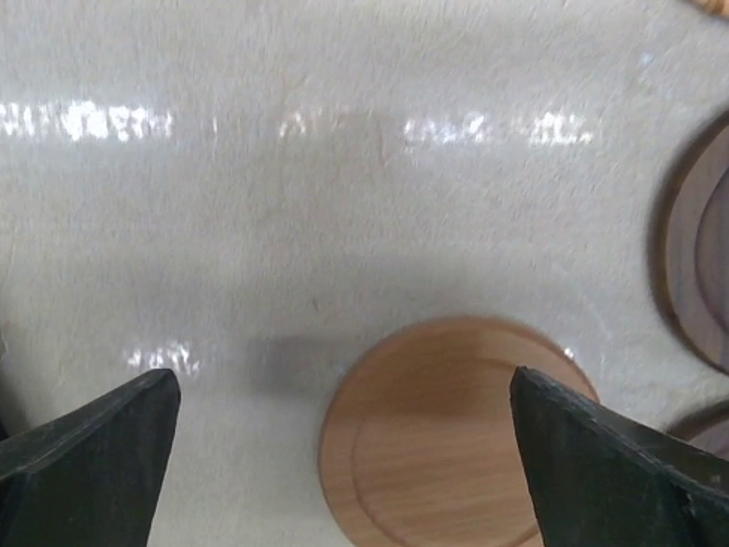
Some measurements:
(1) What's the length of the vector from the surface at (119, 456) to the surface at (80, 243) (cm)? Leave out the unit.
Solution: 8.6
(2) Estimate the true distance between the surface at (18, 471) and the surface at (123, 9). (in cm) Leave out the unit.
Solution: 12.9
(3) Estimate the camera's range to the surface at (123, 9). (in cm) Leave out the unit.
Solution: 16.0
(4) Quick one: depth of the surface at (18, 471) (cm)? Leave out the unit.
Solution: 8.0
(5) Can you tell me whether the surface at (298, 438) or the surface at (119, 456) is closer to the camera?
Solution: surface at (119, 456)
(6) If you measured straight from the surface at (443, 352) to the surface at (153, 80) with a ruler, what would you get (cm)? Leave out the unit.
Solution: 11.3
